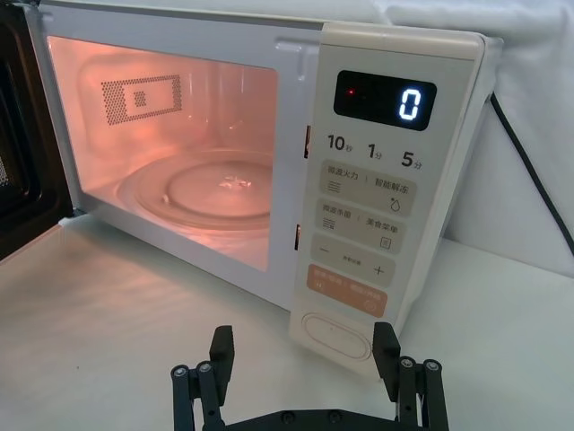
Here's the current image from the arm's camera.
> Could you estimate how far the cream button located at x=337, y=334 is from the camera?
Around 27.0 centimeters.
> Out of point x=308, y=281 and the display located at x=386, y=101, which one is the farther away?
Point x=308, y=281 is further.
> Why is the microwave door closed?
The microwave door isn't closed; it is open.
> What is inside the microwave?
A round glass turntable plate
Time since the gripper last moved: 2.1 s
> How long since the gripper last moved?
The gripper last moved 2.1 s ago.
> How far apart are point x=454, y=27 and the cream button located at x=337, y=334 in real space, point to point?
Roughly 36.5 centimeters in a straight line.
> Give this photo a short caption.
Gripper facing an open, lit microwave
